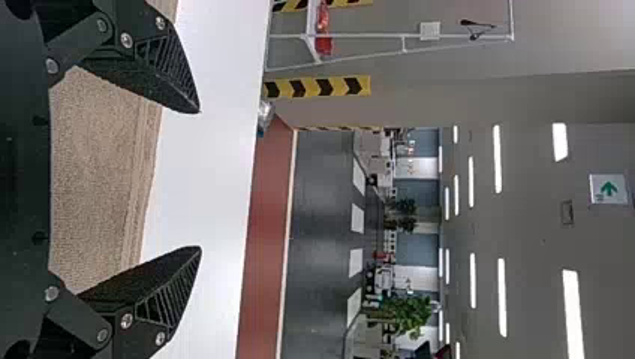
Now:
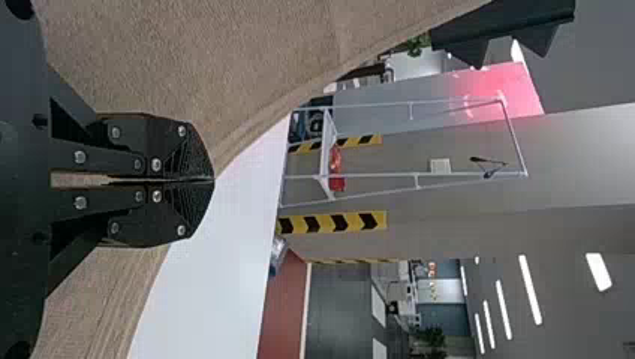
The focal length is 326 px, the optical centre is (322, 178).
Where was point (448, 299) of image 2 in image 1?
[423, 175]
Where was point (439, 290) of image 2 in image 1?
[416, 167]
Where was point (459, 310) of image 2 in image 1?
[432, 185]
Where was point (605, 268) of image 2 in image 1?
[566, 139]
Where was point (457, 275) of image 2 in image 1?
[435, 154]
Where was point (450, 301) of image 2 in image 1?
[425, 177]
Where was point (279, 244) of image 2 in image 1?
[266, 106]
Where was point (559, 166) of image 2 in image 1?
[547, 31]
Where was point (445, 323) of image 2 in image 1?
[418, 196]
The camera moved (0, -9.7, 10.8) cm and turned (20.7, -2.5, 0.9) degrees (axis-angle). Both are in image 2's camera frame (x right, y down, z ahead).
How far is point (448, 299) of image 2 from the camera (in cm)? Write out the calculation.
In image 1: (423, 175)
Lens distortion: small
Corrected for the turn = (423, 175) rotated by (-20.7, 2.5, -0.9) degrees = (447, 297)
Disparity in y = 297 − 299 = -2 px, too small to triangulate
Depth ≈ 1281.0 cm
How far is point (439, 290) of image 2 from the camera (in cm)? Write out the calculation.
In image 1: (416, 167)
Lens distortion: small
Corrected for the turn = (416, 167) rotated by (-20.7, 2.5, -0.9) degrees = (438, 288)
Disparity in y = 288 − 290 = -2 px, too small to triangulate
Depth ≈ 1285.2 cm
